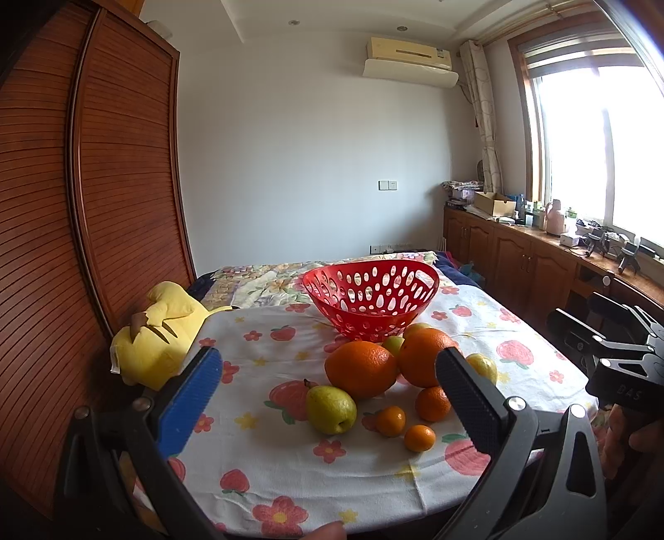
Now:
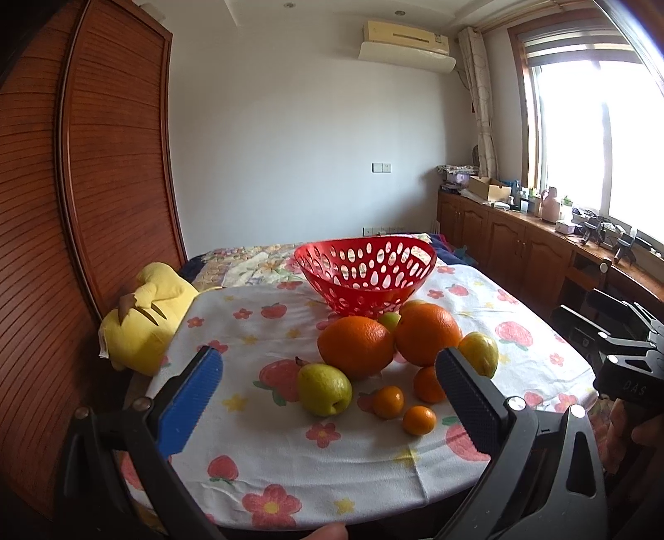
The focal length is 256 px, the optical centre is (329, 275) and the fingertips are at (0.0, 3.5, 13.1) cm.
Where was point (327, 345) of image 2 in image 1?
[333, 368]
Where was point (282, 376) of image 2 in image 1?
[291, 397]
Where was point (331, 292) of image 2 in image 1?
[338, 317]
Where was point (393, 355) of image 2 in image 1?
[396, 377]
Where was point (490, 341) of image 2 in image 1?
[490, 363]
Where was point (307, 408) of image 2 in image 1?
[315, 426]
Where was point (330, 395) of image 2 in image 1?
[336, 415]
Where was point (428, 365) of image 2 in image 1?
[429, 386]
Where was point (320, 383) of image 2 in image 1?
[327, 404]
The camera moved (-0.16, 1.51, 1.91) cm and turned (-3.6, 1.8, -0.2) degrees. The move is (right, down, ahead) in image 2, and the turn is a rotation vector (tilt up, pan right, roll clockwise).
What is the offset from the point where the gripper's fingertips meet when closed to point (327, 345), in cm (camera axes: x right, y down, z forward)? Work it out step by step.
Same point in image 1: (333, 368)
Lens distortion: small
Corrected for the turn = (333, 368) rotated by (3.6, -1.8, 0.2) degrees = (325, 350)
Shift in y = 350 − 345 = 5 px, too small to triangulate
Depth ≈ 29.1 cm
Right of the camera ≈ -0.3 cm
Down from the camera ≈ 8.1 cm
From the fingertips = (right, down, depth) − fingertips = (-0.3, 8.1, 29.1) − (0.0, 3.5, 13.1) = (-0.3, 4.6, 16.0) cm
Between the fingers? no
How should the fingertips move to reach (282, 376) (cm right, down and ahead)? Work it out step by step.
Same point in image 1: (291, 397)
Lens distortion: small
Corrected for the turn = (291, 397) rotated by (3.6, -1.8, 0.2) degrees = (284, 378)
Shift in x = 284 − 282 = 2 px, too small to triangulate
Depth ≈ 31.4 cm
Right of the camera ≈ -6.2 cm
Down from the camera ≈ 13.3 cm
From the fingertips = (right, down, depth) − fingertips = (-6.2, 13.3, 31.4) − (0.0, 3.5, 13.1) = (-6.2, 9.8, 18.3) cm
Between the fingers? no
